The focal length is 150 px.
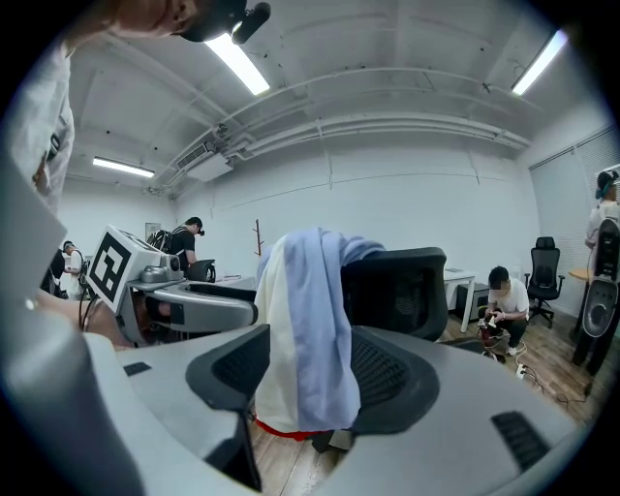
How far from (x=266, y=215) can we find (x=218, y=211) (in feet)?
4.127

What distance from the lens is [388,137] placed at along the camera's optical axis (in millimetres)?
1771

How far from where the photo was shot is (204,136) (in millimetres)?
1809

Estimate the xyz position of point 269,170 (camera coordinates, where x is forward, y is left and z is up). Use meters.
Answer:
(2.353, 0.713, 1.453)

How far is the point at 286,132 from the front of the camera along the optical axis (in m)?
1.600

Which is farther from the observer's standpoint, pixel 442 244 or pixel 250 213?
pixel 250 213

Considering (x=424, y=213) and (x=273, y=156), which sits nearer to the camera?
(x=424, y=213)

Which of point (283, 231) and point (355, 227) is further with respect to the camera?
point (283, 231)

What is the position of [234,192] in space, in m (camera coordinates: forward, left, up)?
(2.590, 1.481, 1.176)

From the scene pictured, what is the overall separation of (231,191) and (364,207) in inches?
99.43

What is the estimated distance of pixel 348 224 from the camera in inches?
79.86

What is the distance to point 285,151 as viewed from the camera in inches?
88.78

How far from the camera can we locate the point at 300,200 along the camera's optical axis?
7.266 feet

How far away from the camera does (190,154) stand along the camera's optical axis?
5.808 ft

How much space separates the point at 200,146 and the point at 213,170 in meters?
0.607

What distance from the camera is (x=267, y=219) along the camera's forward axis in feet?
7.836

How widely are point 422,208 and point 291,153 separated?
7.368 ft
